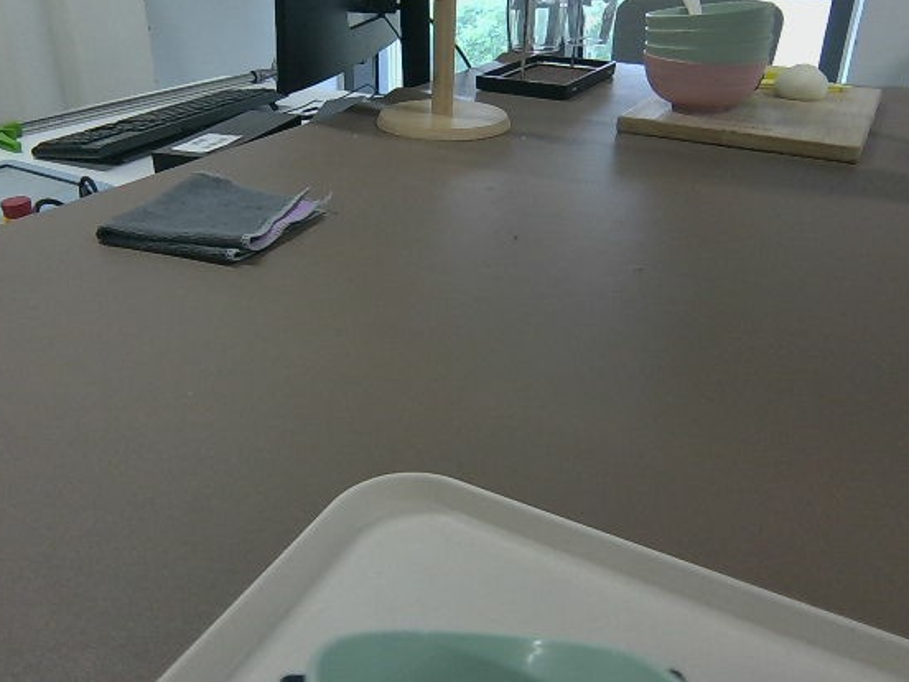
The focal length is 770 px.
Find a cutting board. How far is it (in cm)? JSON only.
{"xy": [829, 129], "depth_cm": 78.0}
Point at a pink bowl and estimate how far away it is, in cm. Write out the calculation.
Position in the image: (694, 88)
Edge pixels: (649, 81), (754, 88)
Size in the image = √((754 - 649)² + (88 - 81)²) = 105 px
Actual size ≈ 11.1 cm
Distance from the camera = focal length × actual size / size in the image = 770 × 11.1 / 105 = 81.4 cm
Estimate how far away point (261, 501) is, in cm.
30.3
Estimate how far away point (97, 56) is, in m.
2.294
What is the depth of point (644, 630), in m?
0.245
